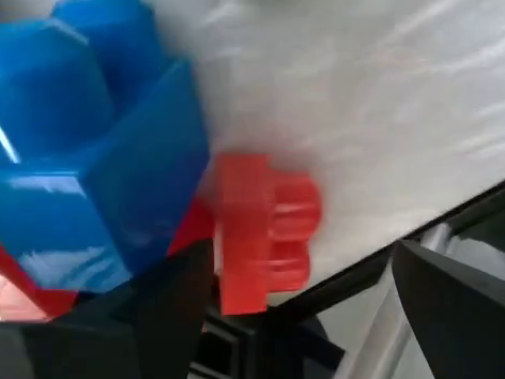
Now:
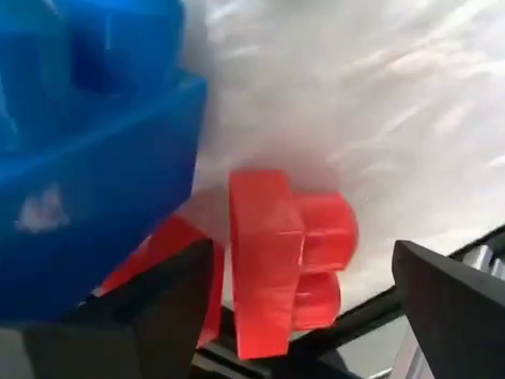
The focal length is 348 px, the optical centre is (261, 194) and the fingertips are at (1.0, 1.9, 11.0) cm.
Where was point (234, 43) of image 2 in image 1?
[220, 44]
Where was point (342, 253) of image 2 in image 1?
[310, 225]
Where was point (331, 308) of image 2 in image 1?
[301, 273]
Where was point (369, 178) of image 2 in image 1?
[337, 161]
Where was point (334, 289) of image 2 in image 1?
[304, 256]
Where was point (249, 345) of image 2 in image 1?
[231, 301]
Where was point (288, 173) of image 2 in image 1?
[268, 156]
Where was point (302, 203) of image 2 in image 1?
[277, 182]
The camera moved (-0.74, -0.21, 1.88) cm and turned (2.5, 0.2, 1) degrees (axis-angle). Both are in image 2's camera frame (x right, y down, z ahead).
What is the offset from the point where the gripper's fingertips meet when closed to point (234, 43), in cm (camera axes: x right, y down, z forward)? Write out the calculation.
Match in image 1: (220, 44)
Lens distortion: small
With the camera's turn undone = (220, 44) rotated by (-2.5, -0.2, -1) degrees = (217, 62)
Disparity in y = 62 - 43 = 19 px
Pixels from centre = 62 - 194 = -132 px
Depth = (focal length · move down - pixels from centre · move ahead) / disparity = (348 · (-0.21) - (-132) · 1.88) / 19 = (-73.08 - (-248.16)) / 19 = 175.08 / 19 = 9.2 cm
Right of the camera = (x - centre x) · depth / focal length = (234 - 261) · 9.2 / 348 = -0.7 cm
Down from the camera = (y - centre y) · depth / focal length = (43 - 194) · 9.2 / 348 = -4.0 cm
From the fingertips = (right, down, depth) - fingertips = (-0.7, -4.0, 9.2) - (1.0, 1.9, 11.0) = (-1.7, -5.9, -1.8) cm
Would the fingertips close on that exact spot? no
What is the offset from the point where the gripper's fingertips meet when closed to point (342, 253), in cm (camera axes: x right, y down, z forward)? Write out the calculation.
Match in image 1: (310, 225)
Lens distortion: small
With the camera's turn undone = (310, 225) rotated by (-2.5, -0.2, -1) degrees = (310, 239)
Disparity in x = 310 - 342 = -32 px
Pixels from centre = 310 - 261 = 49 px
Depth = (focal length · move right - pixels from centre · move ahead) / disparity = (348 · (-0.74) - 49 · 1.88) / (-32) = (-257.52 - 92.12) / (-32) = -349.64 / (-32) = 10.9 cm
Right of the camera = (x - centre x) · depth / focal length = (342 - 261) · 10.9 / 348 = 2.5 cm
Down from the camera = (y - centre y) · depth / focal length = (253 - 194) · 10.9 / 348 = 1.8 cm
From the fingertips = (right, down, depth) - fingertips = (2.5, 1.8, 10.9) - (1.0, 1.9, 11.0) = (1.5, -0.1, -0.1) cm
Would the fingertips close on that exact spot? yes
